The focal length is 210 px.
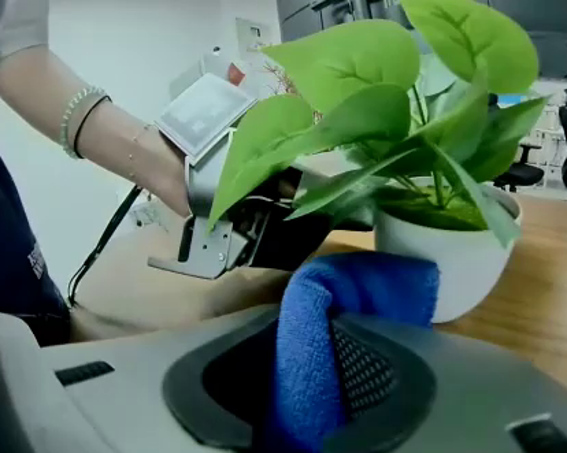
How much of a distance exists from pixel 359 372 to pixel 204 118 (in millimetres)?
176

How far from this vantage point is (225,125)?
13.4cm

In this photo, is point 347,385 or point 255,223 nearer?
point 347,385

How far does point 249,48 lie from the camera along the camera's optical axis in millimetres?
1602

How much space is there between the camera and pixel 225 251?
0.491 ft

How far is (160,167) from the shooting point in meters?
0.154

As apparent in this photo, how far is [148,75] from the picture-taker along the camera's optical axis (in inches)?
47.96

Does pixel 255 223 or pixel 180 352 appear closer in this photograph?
pixel 180 352

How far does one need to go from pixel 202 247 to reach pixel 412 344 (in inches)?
5.54

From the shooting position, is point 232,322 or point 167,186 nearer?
point 232,322

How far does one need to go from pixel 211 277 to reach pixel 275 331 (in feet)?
0.249

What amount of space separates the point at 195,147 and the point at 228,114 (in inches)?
1.31

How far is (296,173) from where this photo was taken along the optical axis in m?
0.145

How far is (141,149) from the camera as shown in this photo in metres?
0.148

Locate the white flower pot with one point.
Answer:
(462,262)

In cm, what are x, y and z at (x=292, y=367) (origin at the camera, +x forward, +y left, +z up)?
(8.3, -0.3, -6.2)

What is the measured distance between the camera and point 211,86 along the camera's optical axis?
0.142 meters

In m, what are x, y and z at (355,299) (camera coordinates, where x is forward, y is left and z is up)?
(0.100, -0.036, -0.038)
